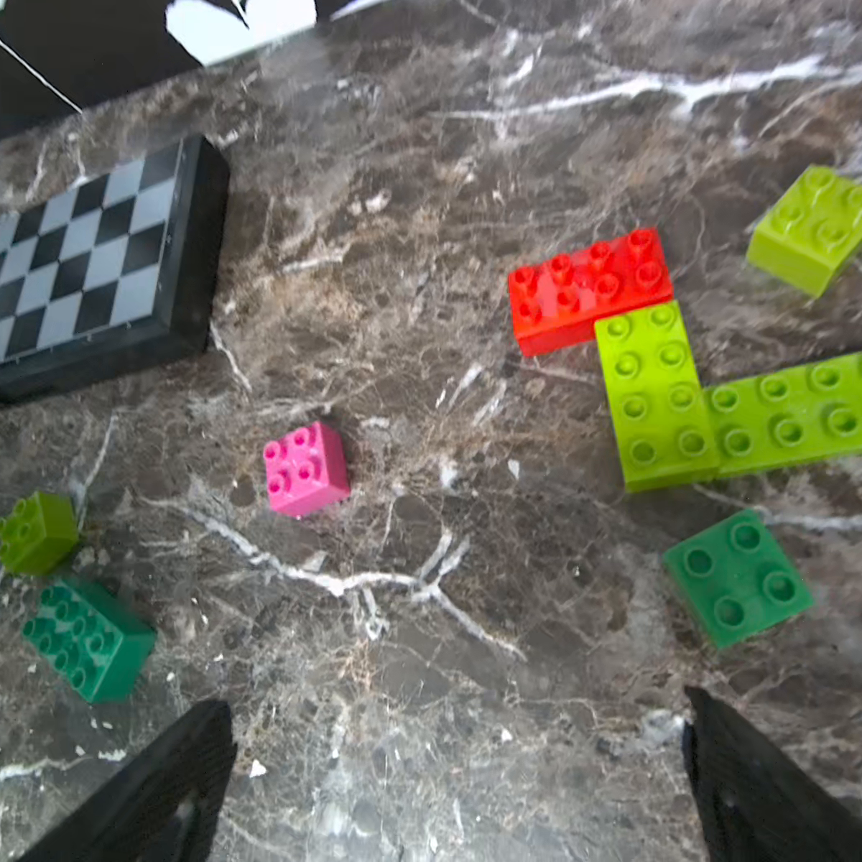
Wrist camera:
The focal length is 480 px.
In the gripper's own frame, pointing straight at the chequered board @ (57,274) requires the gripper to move up.
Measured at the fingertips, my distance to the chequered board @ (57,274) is 15.1 inches.
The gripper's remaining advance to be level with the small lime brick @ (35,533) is 6.1 inches.
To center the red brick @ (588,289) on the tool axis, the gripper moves 2.2 inches right and 2.0 inches up.
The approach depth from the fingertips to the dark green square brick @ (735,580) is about 2.3 inches.
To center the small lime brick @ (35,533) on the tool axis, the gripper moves 9.3 inches left and 2.9 inches down.
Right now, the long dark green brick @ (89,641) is 8.8 inches from the gripper tips.
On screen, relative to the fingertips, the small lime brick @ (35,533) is higher.
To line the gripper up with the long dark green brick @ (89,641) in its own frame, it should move 6.9 inches left and 3.7 inches down.
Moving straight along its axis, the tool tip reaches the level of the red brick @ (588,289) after 5.8 inches.
